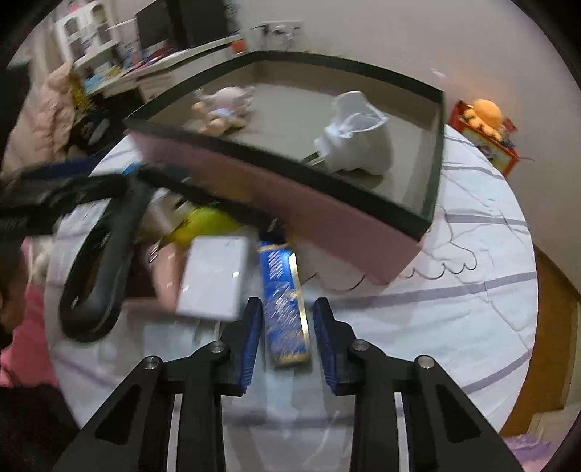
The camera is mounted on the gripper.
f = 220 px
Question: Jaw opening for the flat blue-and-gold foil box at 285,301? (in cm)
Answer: 2.1

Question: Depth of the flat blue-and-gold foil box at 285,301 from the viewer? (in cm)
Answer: 11.3

